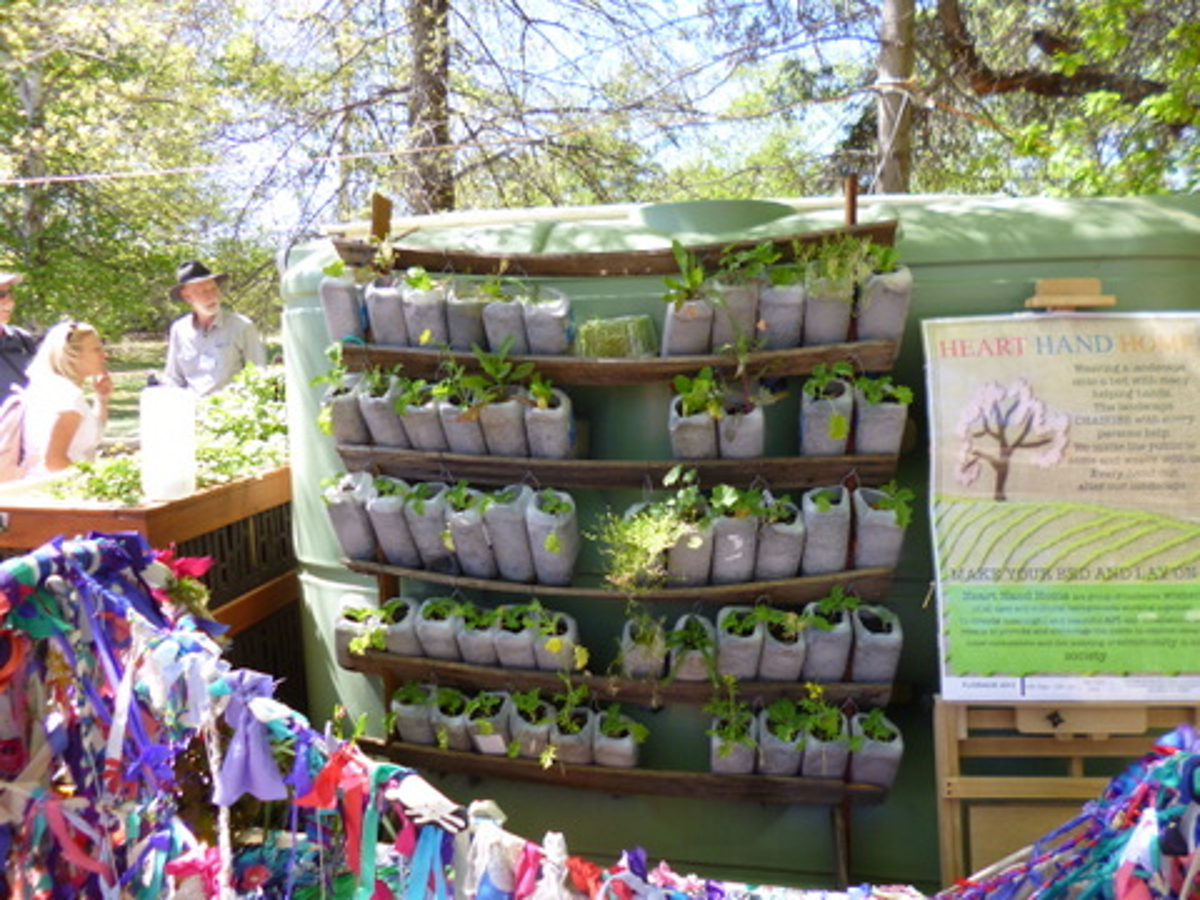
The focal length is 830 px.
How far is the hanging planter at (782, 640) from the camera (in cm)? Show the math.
Opposite edges: (788, 611), (779, 681)
Real span ~ 16.0 cm
Apparent span = sqrt((788 - 779)**2 + (681 - 611)**2) = 71 px
Distance from the camera = focal length * real span / apparent span = 830 * 16.0 / 71 = 187.0 cm
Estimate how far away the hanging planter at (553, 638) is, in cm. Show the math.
Opposite edges: (555, 612), (555, 672)
Real span ~ 14.8 cm
Apparent span = 672 - 612 = 60 px
Distance from the camera = focal length * real span / apparent span = 830 * 14.8 / 60 = 204.7 cm
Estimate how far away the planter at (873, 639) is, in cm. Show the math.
Opposite edges: (876, 605), (876, 683)
Real span ~ 17.4 cm
Apparent span = 683 - 605 = 78 px
Distance from the camera = focal length * real span / apparent span = 830 * 17.4 / 78 = 185.2 cm
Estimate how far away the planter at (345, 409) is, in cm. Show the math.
Opposite edges: (346, 373), (359, 445)
Real span ~ 17.7 cm
Apparent span = sqrt((359 - 346)**2 + (445 - 373)**2) = 73 px
Distance from the camera = focal length * real span / apparent span = 830 * 17.7 / 73 = 201.2 cm
